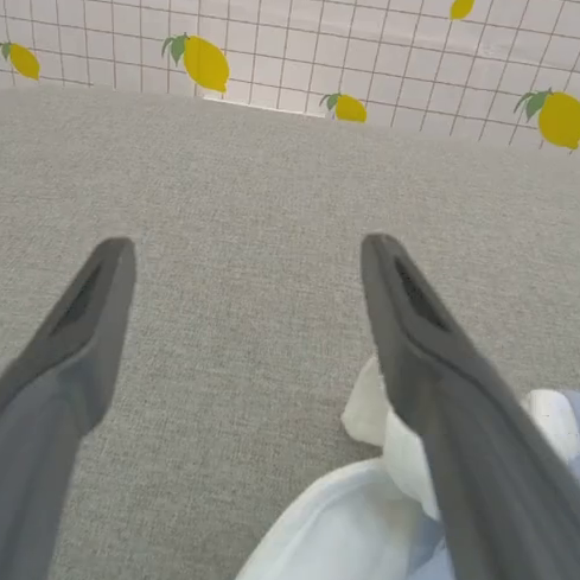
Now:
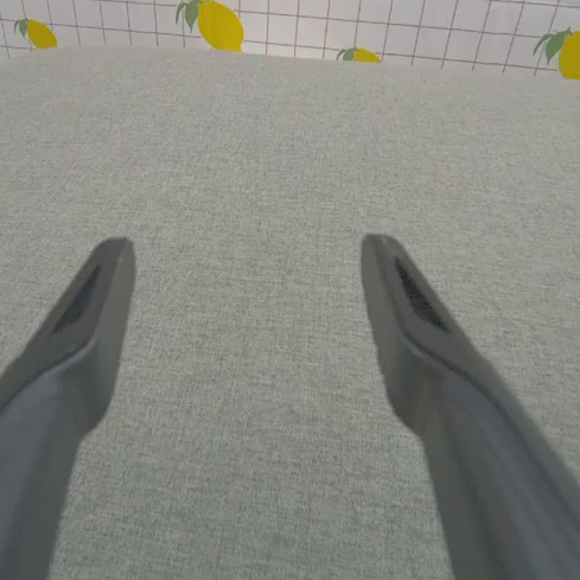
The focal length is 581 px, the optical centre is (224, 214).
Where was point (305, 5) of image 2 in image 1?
[292, 48]
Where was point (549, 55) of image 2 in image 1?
[530, 113]
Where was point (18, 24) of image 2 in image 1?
[0, 47]
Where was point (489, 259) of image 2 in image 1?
hidden
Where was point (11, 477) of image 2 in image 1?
on the gripper
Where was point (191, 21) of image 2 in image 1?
[177, 57]
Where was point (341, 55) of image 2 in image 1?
[324, 100]
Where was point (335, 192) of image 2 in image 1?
[311, 272]
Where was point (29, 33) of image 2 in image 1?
[11, 57]
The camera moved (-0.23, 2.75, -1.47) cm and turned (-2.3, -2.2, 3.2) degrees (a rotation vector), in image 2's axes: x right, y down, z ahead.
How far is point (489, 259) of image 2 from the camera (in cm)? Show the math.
Match in image 1: hidden, so can't triangulate
Depth ≈ 27.2 cm
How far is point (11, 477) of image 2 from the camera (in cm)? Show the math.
Match in image 1: it moves with the camera, so can't triangulate
Depth ≈ 6.6 cm
